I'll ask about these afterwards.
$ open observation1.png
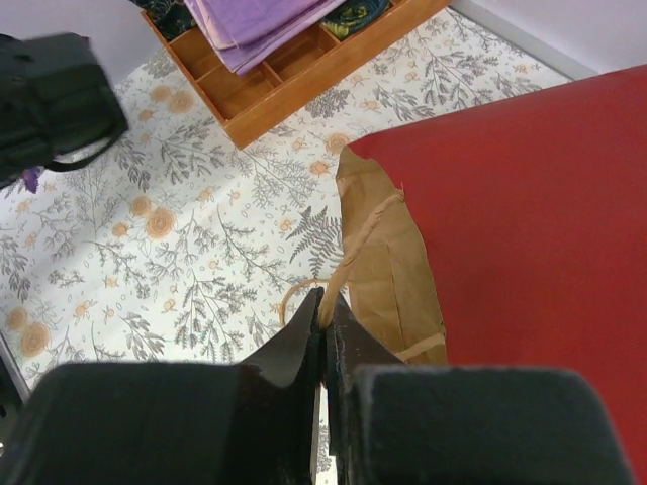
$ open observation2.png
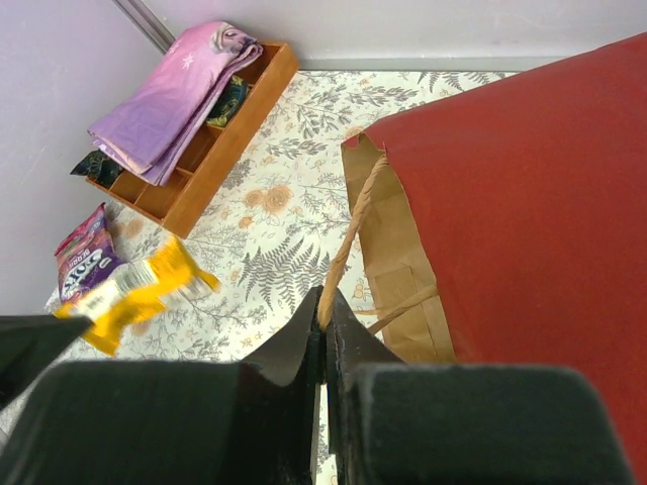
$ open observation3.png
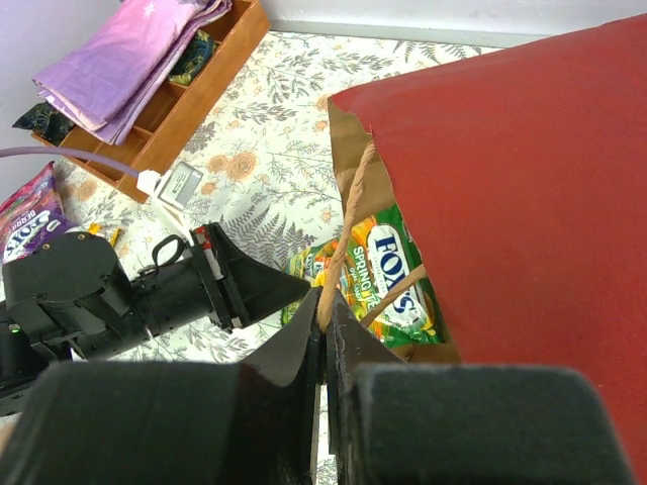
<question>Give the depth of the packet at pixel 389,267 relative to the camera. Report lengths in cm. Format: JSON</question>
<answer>{"value_cm": 36.6}</answer>
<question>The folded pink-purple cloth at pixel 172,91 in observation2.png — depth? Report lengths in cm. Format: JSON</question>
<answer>{"value_cm": 63.4}</answer>
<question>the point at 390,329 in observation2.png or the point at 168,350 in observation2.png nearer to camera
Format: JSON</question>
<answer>{"value": "point at 390,329 in observation2.png"}</answer>
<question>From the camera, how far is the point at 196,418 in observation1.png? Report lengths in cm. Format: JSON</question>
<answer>{"value_cm": 3.1}</answer>
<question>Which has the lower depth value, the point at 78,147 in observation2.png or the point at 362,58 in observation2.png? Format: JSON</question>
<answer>{"value": "point at 362,58 in observation2.png"}</answer>
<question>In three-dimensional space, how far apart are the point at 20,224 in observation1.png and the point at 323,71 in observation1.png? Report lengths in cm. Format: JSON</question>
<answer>{"value_cm": 45.2}</answer>
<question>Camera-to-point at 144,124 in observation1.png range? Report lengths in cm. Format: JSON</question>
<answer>{"value_cm": 54.9}</answer>
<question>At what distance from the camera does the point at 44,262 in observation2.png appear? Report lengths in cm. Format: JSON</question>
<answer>{"value_cm": 71.2}</answer>
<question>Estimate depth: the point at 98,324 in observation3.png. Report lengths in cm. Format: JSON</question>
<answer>{"value_cm": 28.4}</answer>
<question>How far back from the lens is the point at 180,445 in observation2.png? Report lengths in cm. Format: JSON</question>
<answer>{"value_cm": 3.0}</answer>
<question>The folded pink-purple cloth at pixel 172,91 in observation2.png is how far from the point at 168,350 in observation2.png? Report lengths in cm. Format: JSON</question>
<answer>{"value_cm": 40.6}</answer>
